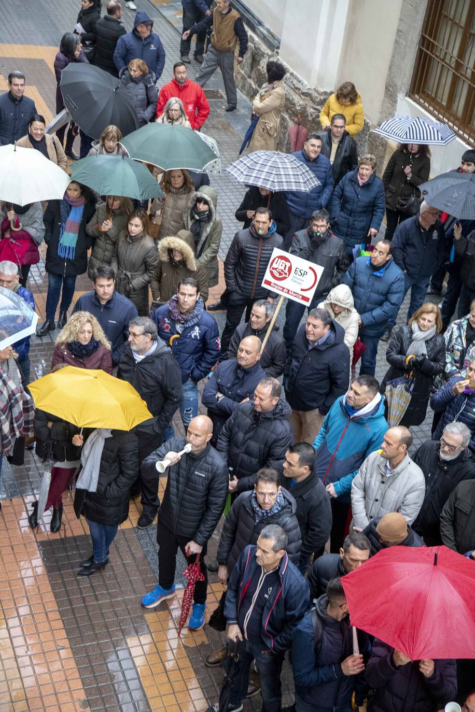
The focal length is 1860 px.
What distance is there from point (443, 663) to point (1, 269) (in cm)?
646

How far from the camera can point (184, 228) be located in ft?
64.1

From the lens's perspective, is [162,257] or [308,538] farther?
[162,257]

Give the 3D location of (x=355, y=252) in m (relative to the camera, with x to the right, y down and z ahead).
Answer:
(1.26, -1.10, 19.83)

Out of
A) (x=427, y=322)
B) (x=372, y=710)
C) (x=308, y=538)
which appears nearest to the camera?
(x=372, y=710)

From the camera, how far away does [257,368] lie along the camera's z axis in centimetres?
1512

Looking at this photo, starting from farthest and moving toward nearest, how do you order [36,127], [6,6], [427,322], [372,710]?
[6,6] → [36,127] → [427,322] → [372,710]

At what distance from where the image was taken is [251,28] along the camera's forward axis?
109 feet

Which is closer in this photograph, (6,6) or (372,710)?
(372,710)

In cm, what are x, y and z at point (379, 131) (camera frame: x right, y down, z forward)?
(164, -259, 2150)

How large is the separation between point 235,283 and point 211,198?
1.02 meters

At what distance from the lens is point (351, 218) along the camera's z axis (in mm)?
21641

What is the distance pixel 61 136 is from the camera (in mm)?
26656

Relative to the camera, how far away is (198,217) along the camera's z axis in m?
19.0

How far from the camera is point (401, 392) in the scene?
16781mm

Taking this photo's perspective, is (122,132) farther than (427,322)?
Yes

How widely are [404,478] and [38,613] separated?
2.92 m

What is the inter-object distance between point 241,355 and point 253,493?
2.57 meters

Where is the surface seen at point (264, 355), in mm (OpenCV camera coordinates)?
(238, -7, 16250)

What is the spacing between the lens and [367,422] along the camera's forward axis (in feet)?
47.0

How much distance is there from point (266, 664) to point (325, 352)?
14.3 ft

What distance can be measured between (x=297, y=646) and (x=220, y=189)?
1651 cm

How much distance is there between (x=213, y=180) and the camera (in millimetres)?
27687
